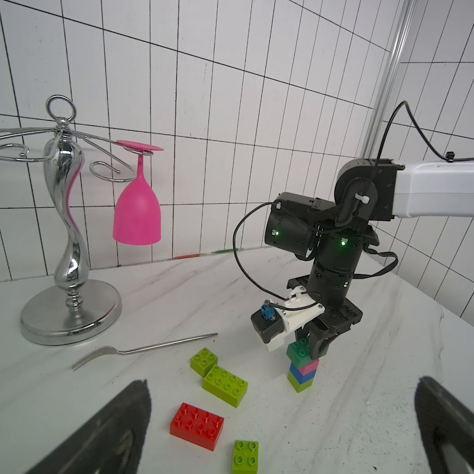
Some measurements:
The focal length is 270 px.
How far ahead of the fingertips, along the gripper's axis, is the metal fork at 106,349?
About 24.4 cm.

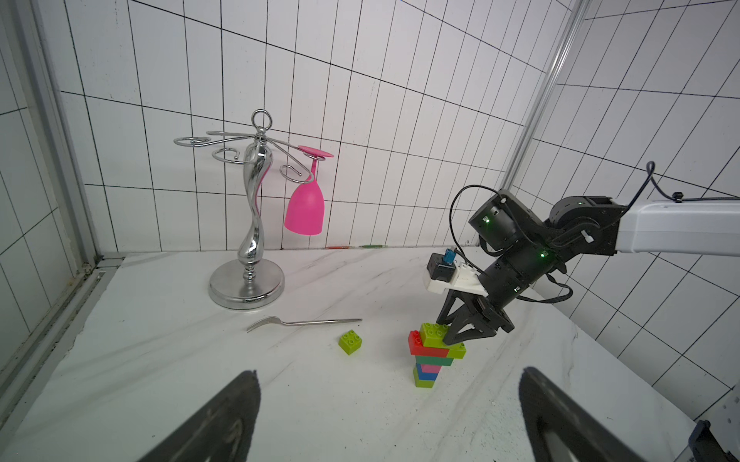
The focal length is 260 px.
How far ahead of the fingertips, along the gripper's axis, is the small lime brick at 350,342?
About 28.3 cm.

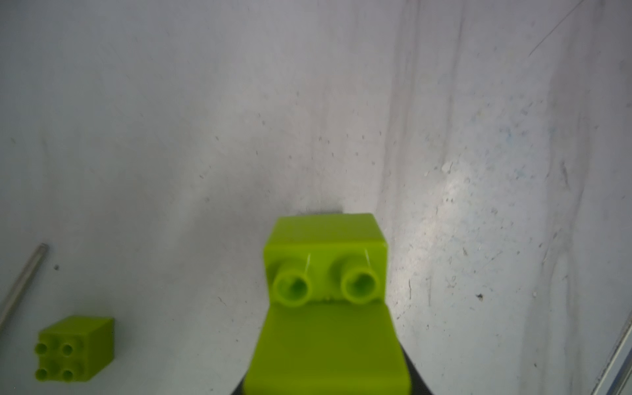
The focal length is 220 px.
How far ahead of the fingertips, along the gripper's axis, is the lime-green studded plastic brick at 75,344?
About 2.7 cm.

